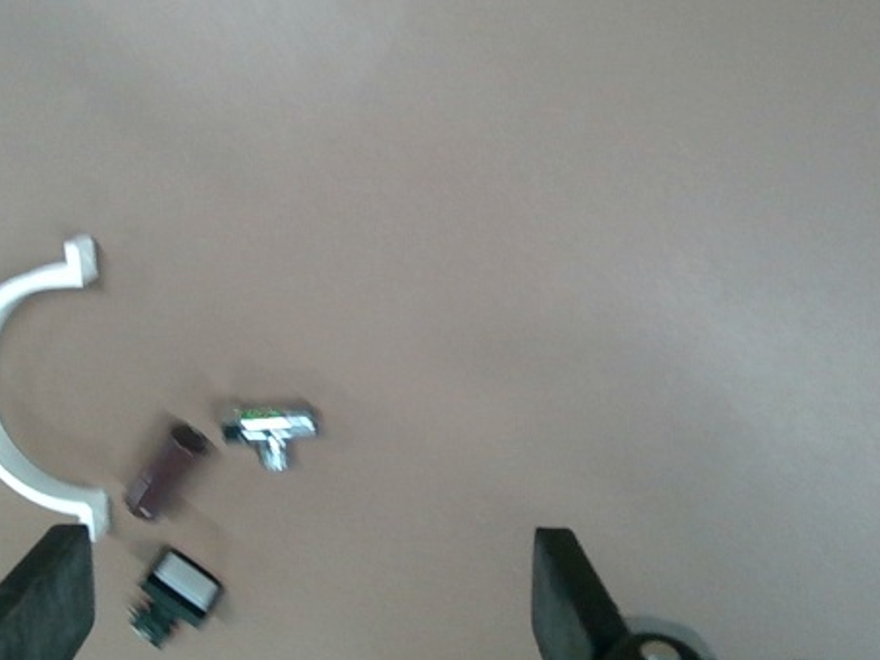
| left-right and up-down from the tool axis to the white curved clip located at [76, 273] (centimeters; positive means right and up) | [-16.8, 4.3] |
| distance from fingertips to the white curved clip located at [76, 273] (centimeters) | 35.5 |
